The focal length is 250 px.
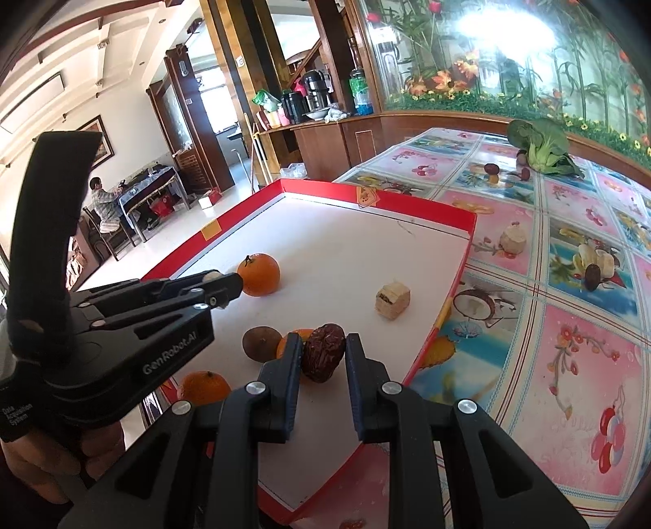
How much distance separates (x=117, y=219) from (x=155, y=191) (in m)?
0.679

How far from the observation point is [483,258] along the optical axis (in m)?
0.186

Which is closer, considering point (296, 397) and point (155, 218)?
point (296, 397)

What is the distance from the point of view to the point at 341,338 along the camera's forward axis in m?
0.119

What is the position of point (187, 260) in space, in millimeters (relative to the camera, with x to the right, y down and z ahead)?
(-154, -17, 256)

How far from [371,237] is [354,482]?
0.200 metres

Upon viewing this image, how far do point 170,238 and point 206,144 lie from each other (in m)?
1.453

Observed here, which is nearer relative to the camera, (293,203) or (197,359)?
(197,359)

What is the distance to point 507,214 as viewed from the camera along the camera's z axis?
0.729ft

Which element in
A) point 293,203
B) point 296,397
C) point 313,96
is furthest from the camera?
point 313,96

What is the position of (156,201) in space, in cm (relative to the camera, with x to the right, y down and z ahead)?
(-259.5, -114.9, 316.6)

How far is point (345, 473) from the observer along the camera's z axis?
0.097 metres

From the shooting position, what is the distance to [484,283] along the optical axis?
0.167 meters

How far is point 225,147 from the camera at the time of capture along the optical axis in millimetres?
3578

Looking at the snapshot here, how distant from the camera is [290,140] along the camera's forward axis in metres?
1.918

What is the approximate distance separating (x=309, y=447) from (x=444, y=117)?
4.529 feet

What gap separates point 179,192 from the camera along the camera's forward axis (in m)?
3.133
